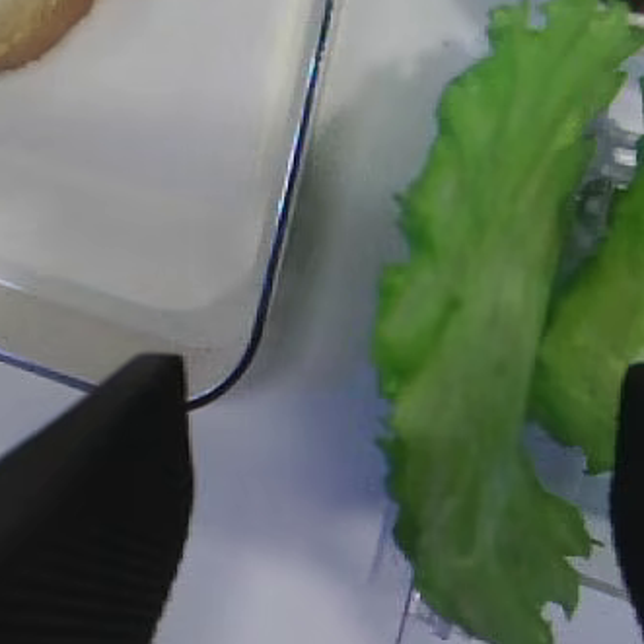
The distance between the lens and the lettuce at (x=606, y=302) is 6.9 in.
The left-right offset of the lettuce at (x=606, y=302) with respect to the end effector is 1.4 in to the right.
